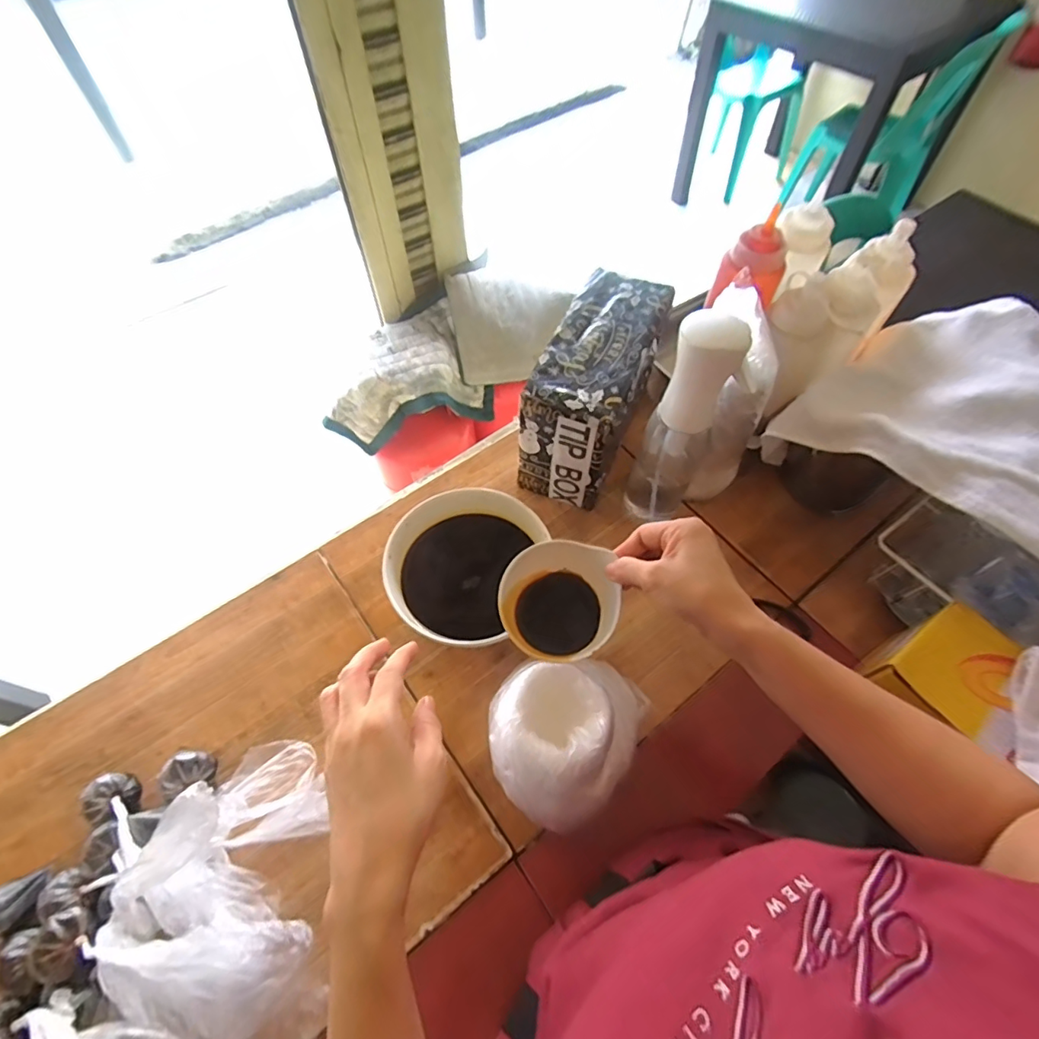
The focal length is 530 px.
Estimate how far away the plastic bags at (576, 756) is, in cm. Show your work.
Edge pixels: (567, 663), (567, 832)
Actual span ≈ 15.8 cm
Span in the image = 832 − 663 = 169 px
Depth = focal length × actual span ÷ span in the image = 530 × 15.8 ÷ 169 = 49.6 cm
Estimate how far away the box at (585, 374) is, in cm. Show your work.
Edge pixels: (632, 279), (540, 495)
Actual span ≈ 29.2 cm
Span in the image = √((632 − 540)² + (495 − 279)²) = 235 px
Depth = focal length × actual span ÷ span in the image = 530 × 29.2 ÷ 235 = 65.9 cm
